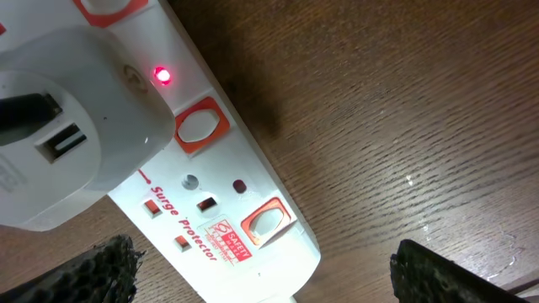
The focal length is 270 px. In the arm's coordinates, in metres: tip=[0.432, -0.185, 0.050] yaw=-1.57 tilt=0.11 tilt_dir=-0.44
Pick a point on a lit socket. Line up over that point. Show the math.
Lit socket: at (227, 209)
Going straight down, the gripper lands at: (263, 204)
Offset right in the picture ≈ -0.016 m
Offset up in the picture ≈ -0.002 m
Picture right, in the arm's axes = (cos(yaw), sin(yaw)) = (cos(-1.57), sin(-1.57)) = (0.001, -1.000)
Picture up, in the arm's axes = (-sin(yaw), cos(yaw)) = (1.000, 0.001)
Move = offset right × picture right + offset up × picture up = -0.016 × (0.001, -1.000) + (-0.002) × (1.000, 0.001) = (-0.002, 0.016) m
New position = tip + move = (0.432, -0.185) + (-0.002, 0.016) = (0.430, -0.169) m
Length of the move = √((-0.002)² + 0.016²) = 0.016 m
Lined up before moving (within 0.02 m)? 0.016 < 0.02, so yes
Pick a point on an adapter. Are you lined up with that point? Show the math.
Adapter: at (58, 144)
Going straight down, the gripper lands at: (263, 204)
Offset right in the picture ≈ -0.058 m
Offset up in the picture ≈ 0.040 m
Picture right, in the arm's axes = (cos(yaw), sin(yaw)) = (cos(-1.57), sin(-1.57)) = (0.001, -1.000)
Picture up, in the arm's axes = (-sin(yaw), cos(yaw)) = (1.000, 0.001)
Move = offset right × picture right + offset up × picture up = -0.058 × (0.001, -1.000) + 0.040 × (1.000, 0.001) = (0.040, 0.058) m
New position = tip + move = (0.432, -0.185) + (0.040, 0.058) = (0.472, -0.127) m
Length of the move = √(0.040² + 0.058²) = 0.070 m
Lined up (within 0.02 m)? 0.070 ≥ 0.02, so no
